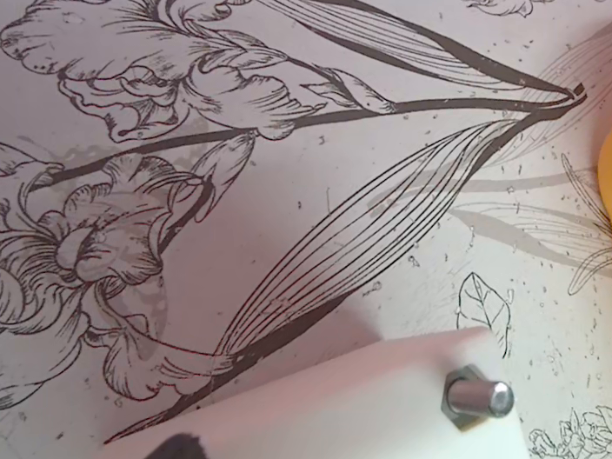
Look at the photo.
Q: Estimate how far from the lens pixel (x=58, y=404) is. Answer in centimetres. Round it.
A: Roughly 25 centimetres.
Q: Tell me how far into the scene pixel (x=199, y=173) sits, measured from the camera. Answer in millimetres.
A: Close to 270 millimetres.
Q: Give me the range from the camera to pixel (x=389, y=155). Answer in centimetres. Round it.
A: It's 29 centimetres away.
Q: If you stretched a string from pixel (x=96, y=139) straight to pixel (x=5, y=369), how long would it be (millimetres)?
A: Around 82 millimetres.
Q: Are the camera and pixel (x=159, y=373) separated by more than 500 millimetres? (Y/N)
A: N
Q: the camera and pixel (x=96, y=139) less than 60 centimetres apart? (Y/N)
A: Y
